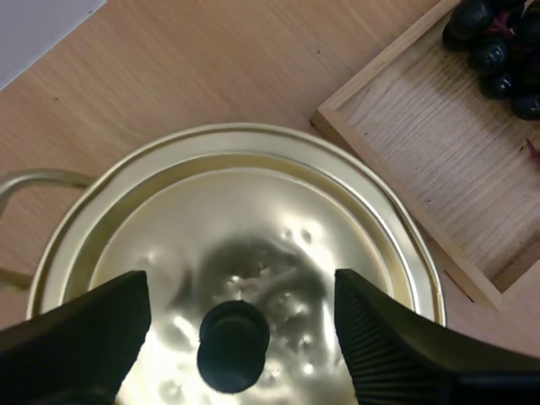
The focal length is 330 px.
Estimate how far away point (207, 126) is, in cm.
13.5
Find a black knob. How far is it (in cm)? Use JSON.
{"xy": [234, 348], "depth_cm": 10.8}
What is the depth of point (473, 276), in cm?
18.9
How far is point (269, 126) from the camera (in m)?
0.136
